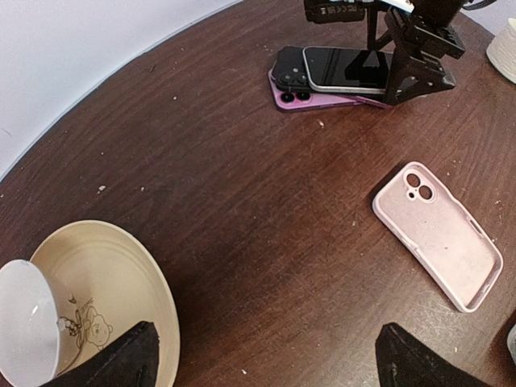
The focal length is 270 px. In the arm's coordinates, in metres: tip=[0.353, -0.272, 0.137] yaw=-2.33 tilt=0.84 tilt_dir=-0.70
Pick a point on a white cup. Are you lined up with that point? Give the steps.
White cup: at (51, 350)
Going straight down, the gripper lands at: (276, 327)
Error right in the image: about -0.217 m
Error up in the image: about -0.052 m
Image right, in the arm's axes = (cos(yaw), sin(yaw)) = (cos(-2.33), sin(-2.33)) = (-0.688, -0.725)
Image up, in the arm's axes = (-sin(yaw), cos(yaw)) = (0.725, -0.688)
Move = error right * image right + error up * image up = -0.217 * (-0.688, -0.725) + (-0.052) * (0.725, -0.688) = (0.112, 0.193) m
Target = tip + move = (0.353, -0.272) + (0.112, 0.193) = (0.465, -0.079) m
Distance to move = sqrt(0.112^2 + 0.193^2) = 0.223 m
Lined up (within 0.02 m)? 0.223 >= 0.02, so no
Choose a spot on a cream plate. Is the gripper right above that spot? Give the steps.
Cream plate: at (115, 280)
Going straight down, the gripper lands at: (276, 327)
Error right in the image: about -0.149 m
Error up in the image: about 0.031 m
Image right, in the arm's axes = (cos(yaw), sin(yaw)) = (cos(-2.33), sin(-2.33)) = (-0.688, -0.725)
Image up, in the arm's axes = (-sin(yaw), cos(yaw)) = (0.725, -0.688)
Move = error right * image right + error up * image up = -0.149 * (-0.688, -0.725) + 0.031 * (0.725, -0.688) = (0.125, 0.087) m
Target = tip + move = (0.353, -0.272) + (0.125, 0.087) = (0.478, -0.185) m
Distance to move = sqrt(0.125^2 + 0.087^2) = 0.152 m
Lined up (within 0.02 m)? 0.152 >= 0.02, so no
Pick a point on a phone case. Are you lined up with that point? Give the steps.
Phone case: at (430, 222)
Going straight down, the gripper lands at: (276, 327)
Error right in the image: about 0.151 m
Error up in the image: about 0.087 m
Image right, in the arm's axes = (cos(yaw), sin(yaw)) = (cos(-2.33), sin(-2.33)) = (-0.688, -0.725)
Image up, in the arm's axes = (-sin(yaw), cos(yaw)) = (0.725, -0.688)
Move = error right * image right + error up * image up = 0.151 * (-0.688, -0.725) + 0.087 * (0.725, -0.688) = (-0.041, -0.169) m
Target = tip + move = (0.353, -0.272) + (-0.041, -0.169) = (0.312, -0.441) m
Distance to move = sqrt((-0.041)^2 + (-0.169)^2) = 0.174 m
Lined up (within 0.02 m)? 0.174 >= 0.02, so no
